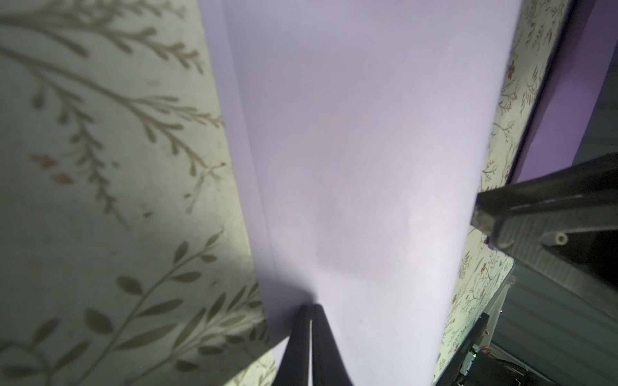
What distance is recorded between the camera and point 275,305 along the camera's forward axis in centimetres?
8.6

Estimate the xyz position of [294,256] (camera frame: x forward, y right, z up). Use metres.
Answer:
(0.083, -0.005, -0.023)

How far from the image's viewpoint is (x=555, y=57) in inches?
9.83

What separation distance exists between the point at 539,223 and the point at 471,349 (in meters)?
0.41

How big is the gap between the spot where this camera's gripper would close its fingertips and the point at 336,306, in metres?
0.02

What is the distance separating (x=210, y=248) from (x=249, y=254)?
0.01 meters

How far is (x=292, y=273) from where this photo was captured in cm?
8.5

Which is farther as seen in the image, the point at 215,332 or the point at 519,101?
the point at 519,101

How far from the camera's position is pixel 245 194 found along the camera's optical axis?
0.07 metres

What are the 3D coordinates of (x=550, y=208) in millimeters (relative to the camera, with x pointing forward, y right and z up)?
(88, 99, -7)

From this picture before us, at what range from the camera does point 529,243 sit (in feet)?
0.30

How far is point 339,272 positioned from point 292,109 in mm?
70

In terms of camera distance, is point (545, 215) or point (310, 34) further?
point (545, 215)

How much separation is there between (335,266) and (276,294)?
0.03 metres

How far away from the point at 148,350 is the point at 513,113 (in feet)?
1.03

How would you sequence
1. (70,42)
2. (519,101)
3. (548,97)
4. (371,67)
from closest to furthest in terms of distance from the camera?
(70,42) < (371,67) < (519,101) < (548,97)

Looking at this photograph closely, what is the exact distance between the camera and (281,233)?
77 millimetres

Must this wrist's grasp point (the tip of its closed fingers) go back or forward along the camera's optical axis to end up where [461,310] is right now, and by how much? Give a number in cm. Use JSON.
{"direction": "forward", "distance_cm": 19.9}

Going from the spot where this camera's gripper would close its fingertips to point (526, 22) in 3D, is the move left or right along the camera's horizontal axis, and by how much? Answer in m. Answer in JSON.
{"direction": "right", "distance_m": 0.176}

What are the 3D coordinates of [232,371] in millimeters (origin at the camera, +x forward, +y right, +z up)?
(81, -29, -63)

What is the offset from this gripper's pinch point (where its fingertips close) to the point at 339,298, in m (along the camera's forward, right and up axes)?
(0.008, 0.015, 0.003)

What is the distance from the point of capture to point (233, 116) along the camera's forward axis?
5.8 centimetres

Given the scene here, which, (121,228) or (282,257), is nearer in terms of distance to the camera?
(121,228)

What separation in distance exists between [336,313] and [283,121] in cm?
8.8

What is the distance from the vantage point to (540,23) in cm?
19.3

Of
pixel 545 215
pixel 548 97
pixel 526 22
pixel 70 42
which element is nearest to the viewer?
pixel 70 42

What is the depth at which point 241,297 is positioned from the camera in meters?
0.08
